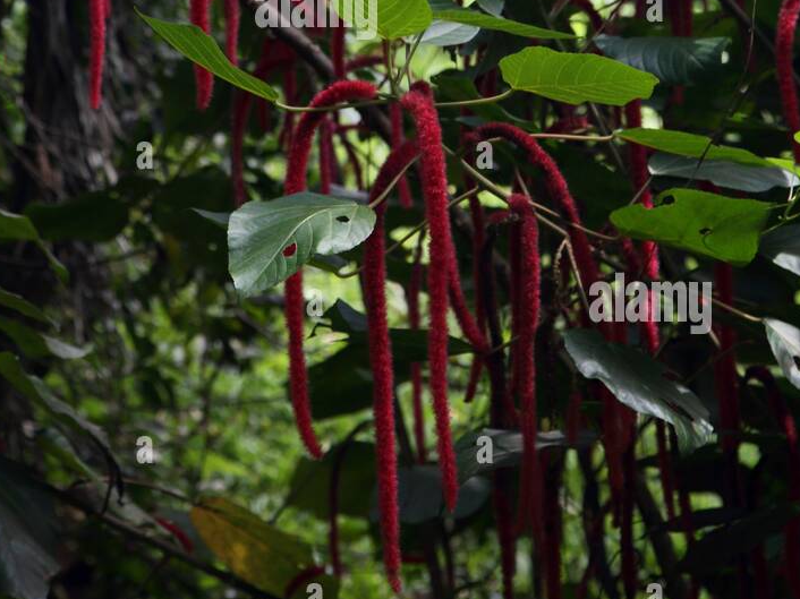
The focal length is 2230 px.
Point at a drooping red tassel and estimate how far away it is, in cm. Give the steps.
Position in the image: (383, 364)
Opposite edges: (393, 150), (393, 590)
Apparent size = 590 - 150 = 440 px
True size ~ 28.3 cm
Distance from the camera = focal length * true size / apparent size = 2230 * 28.3 / 440 = 143.4 cm
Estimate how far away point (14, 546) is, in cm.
185.9
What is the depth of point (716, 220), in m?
1.552
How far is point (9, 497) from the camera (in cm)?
188.5
